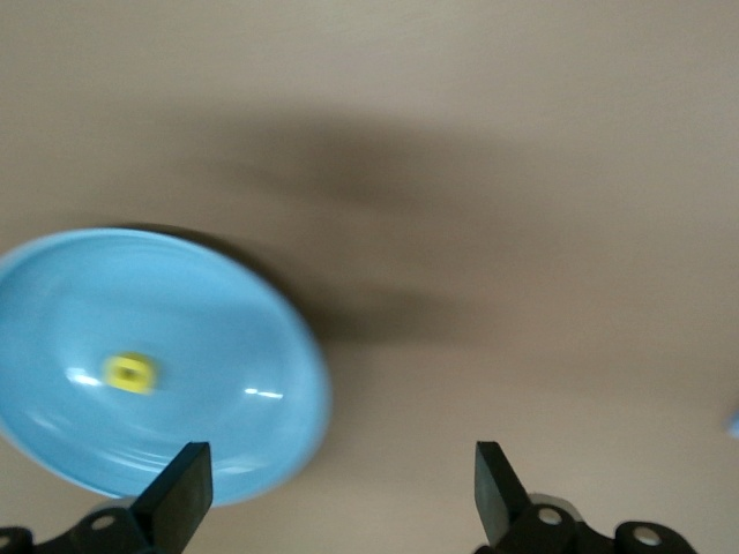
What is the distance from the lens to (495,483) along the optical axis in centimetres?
12.2

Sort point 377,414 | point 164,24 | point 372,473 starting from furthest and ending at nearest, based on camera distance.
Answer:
point 372,473 > point 377,414 > point 164,24

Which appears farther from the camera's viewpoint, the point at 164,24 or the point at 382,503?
the point at 382,503

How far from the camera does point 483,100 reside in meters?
0.216

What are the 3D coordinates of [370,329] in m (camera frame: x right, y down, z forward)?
(-0.002, 0.029, 0.272)

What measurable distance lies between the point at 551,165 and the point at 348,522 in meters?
0.299

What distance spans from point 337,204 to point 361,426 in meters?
0.156

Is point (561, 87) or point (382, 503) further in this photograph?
point (382, 503)

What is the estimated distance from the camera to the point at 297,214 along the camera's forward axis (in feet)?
0.786

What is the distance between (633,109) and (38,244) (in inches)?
11.69

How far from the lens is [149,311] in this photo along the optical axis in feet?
0.851

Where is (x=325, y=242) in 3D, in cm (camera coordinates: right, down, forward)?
(-2.6, -2.2, 24.7)

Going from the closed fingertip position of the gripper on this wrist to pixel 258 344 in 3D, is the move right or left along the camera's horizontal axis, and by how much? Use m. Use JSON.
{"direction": "left", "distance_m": 0.059}

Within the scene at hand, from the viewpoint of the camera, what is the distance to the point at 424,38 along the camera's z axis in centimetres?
20.4

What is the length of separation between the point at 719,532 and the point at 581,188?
33.0 centimetres

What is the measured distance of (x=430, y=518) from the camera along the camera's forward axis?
35.0cm

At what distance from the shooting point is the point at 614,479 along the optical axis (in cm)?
33.3

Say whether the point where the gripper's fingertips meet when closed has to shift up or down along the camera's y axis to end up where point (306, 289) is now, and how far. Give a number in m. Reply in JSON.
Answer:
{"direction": "up", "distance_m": 0.058}

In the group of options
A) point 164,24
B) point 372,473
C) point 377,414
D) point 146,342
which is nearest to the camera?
point 164,24

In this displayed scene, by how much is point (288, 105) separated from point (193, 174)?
0.061 m

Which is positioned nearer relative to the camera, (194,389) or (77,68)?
(77,68)

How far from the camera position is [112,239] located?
229 millimetres

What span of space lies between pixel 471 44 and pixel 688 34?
3.93 inches

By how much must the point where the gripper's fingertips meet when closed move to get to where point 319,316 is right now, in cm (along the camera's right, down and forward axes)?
(-2.2, -4.2, 10.3)

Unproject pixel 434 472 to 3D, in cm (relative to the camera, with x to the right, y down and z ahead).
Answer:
(4.5, 14.0, 32.7)

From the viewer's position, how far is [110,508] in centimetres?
10.8

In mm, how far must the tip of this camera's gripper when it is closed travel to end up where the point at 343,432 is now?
150
